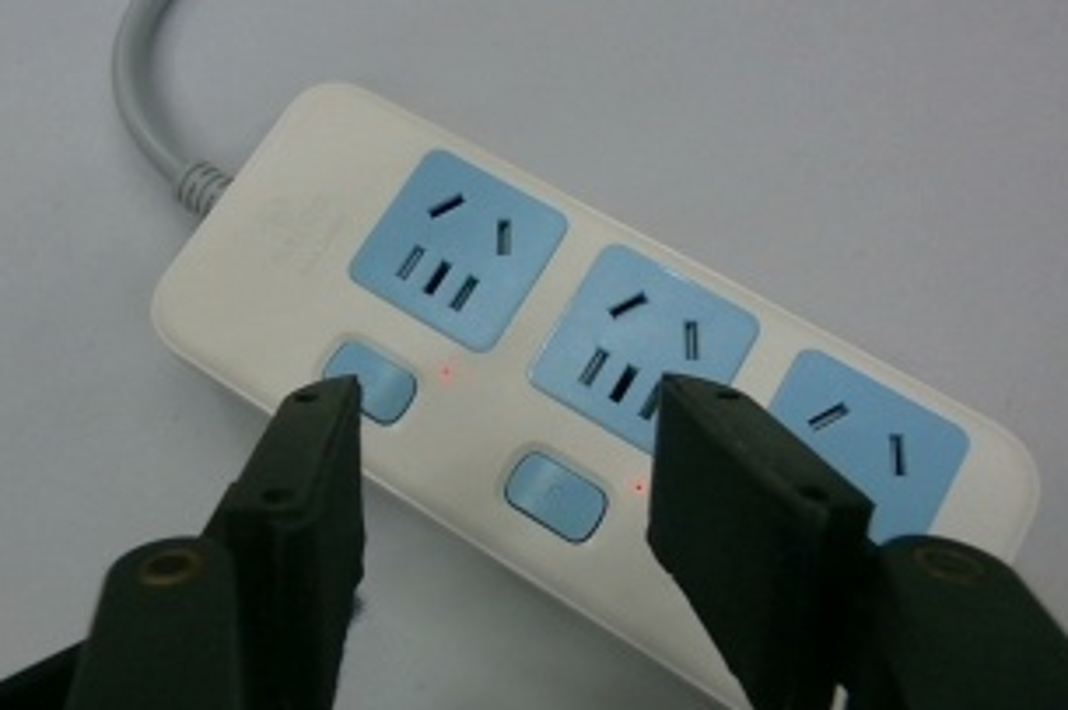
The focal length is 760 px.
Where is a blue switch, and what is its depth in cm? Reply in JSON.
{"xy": [548, 491], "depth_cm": 14.0}
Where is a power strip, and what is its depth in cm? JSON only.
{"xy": [390, 260], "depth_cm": 15.3}
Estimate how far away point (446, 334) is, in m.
0.15
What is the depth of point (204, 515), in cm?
17.2
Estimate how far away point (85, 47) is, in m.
0.21
